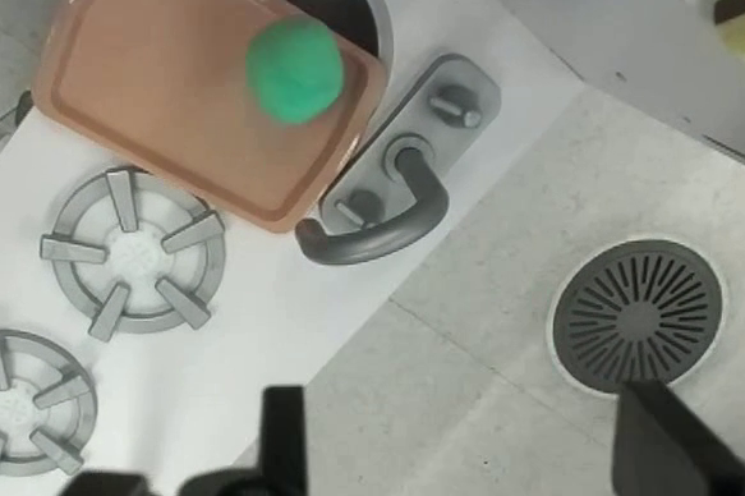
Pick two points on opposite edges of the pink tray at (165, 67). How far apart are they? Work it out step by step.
True span ≈ 22.6 cm
Edges: (67, 1), (351, 153)
Span in the image = sqrt((351 - 67)^2 + (153 - 1)^2) = 322 px
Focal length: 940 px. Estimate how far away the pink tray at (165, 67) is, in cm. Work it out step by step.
Distance = focal length * true span / span in the image = 940 * 22.6 / 322 = 66.0 cm
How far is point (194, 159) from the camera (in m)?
0.702
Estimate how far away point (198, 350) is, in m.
0.771
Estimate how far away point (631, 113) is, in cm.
111.5
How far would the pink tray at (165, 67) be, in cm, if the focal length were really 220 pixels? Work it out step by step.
Distance = focal length * true span / span in the image = 220 * 22.6 / 322 = 15.4 cm
